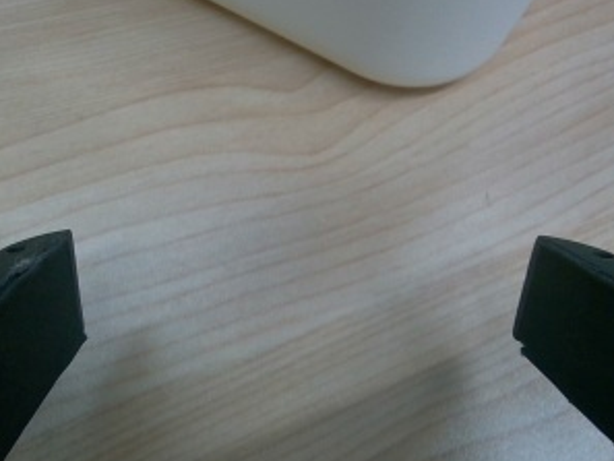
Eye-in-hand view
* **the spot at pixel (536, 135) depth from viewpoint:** 14.4 cm.
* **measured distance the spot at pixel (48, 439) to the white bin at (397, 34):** 13.2 cm.
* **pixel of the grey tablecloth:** Grey tablecloth not found.
